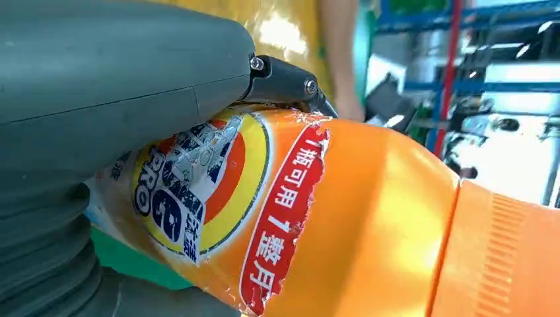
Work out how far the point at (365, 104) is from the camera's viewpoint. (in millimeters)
868 millimeters

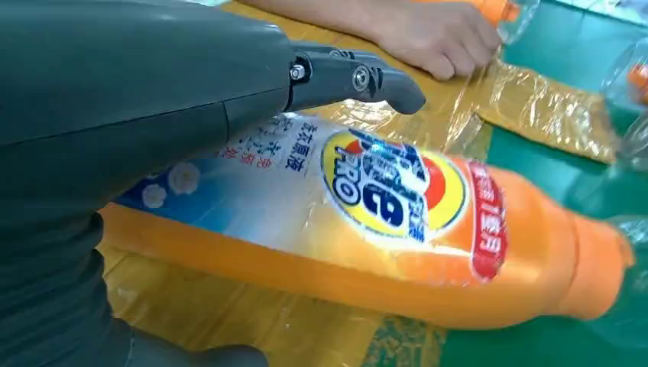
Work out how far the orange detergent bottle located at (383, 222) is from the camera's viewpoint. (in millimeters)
123 millimeters

